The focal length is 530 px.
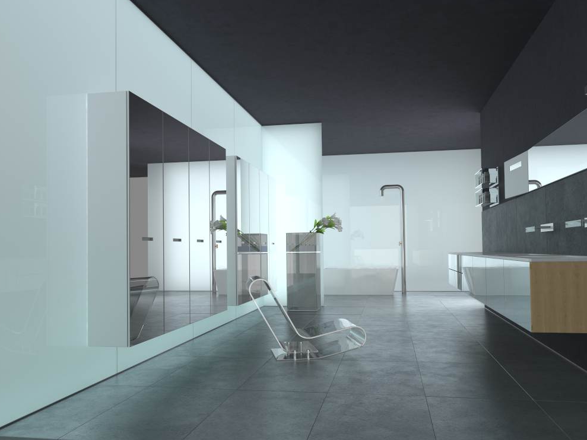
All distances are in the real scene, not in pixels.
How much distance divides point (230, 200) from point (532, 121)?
4195 millimetres

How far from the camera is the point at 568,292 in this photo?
12.8ft

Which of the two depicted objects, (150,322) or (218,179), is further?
(218,179)

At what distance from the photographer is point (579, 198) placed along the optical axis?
16.2 ft

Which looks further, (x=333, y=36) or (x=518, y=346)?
(x=333, y=36)

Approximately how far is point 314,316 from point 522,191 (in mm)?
4037

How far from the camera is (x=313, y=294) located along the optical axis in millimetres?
9917

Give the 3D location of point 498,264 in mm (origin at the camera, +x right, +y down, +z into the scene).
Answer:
(1992, 435, 5091)

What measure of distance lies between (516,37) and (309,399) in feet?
17.0

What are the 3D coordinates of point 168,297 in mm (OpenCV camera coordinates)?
(-1255, 787, 5284)

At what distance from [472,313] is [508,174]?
2878mm

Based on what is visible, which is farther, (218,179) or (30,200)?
(218,179)

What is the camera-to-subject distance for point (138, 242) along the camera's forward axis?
4.68m

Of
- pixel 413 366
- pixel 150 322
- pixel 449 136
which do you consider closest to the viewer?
pixel 150 322

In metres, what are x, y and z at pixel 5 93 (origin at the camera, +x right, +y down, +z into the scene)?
(-1.99, -0.87, 3.67)

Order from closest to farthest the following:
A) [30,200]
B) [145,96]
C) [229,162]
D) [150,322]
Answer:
[30,200]
[150,322]
[145,96]
[229,162]

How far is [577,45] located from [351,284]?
29.2 ft

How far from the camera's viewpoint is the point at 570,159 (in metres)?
5.12

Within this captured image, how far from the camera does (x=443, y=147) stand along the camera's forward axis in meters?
13.9

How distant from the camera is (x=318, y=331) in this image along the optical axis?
19.0ft

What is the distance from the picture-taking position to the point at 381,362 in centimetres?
539

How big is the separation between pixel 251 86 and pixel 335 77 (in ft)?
4.47

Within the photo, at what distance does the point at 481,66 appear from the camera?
767 centimetres
